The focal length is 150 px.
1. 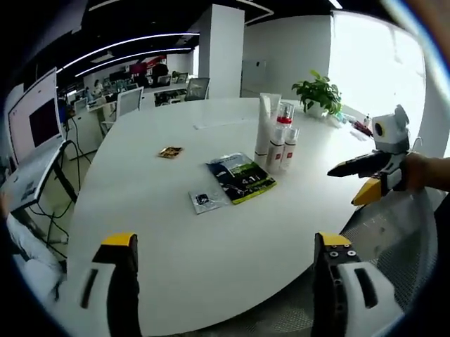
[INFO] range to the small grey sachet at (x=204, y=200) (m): 0.288
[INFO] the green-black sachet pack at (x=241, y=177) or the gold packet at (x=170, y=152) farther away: gold packet
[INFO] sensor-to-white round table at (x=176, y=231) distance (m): 0.227
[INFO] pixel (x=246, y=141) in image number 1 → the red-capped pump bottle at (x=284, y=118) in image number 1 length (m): 0.186
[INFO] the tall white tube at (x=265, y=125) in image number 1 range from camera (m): 0.324
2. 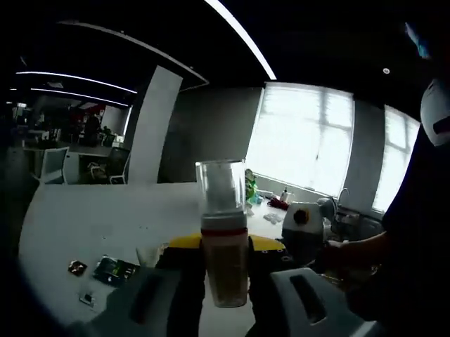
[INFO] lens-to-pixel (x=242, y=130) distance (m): 2.719
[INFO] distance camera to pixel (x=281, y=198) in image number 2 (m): 1.494
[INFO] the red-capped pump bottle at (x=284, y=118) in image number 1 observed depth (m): 0.334
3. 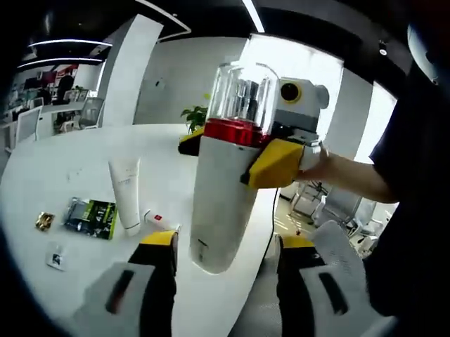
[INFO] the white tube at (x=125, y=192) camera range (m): 0.202
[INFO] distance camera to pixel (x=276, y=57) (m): 1.913
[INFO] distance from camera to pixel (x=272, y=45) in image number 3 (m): 1.853
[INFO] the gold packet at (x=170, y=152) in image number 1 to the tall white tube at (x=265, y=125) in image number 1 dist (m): 0.285
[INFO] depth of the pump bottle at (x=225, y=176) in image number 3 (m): 0.086
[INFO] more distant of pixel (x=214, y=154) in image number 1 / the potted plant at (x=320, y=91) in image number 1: potted plant at (x=320, y=91) in image number 1
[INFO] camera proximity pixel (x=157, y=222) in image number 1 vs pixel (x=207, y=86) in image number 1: pixel (x=157, y=222) in image number 1
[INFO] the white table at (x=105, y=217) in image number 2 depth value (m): 0.500
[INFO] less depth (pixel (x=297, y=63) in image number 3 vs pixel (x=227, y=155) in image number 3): pixel (x=227, y=155) in image number 3
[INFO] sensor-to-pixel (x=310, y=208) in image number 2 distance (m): 0.192
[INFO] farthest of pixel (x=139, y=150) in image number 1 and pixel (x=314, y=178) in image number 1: pixel (x=139, y=150) in image number 1
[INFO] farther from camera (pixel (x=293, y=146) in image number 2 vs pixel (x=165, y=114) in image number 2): pixel (x=165, y=114) in image number 2
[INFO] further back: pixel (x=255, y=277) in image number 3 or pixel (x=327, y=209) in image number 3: pixel (x=327, y=209) in image number 3
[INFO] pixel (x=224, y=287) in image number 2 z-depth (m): 0.087
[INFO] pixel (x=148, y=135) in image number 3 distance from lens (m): 0.871
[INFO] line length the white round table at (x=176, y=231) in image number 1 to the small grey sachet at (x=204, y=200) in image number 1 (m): 0.087
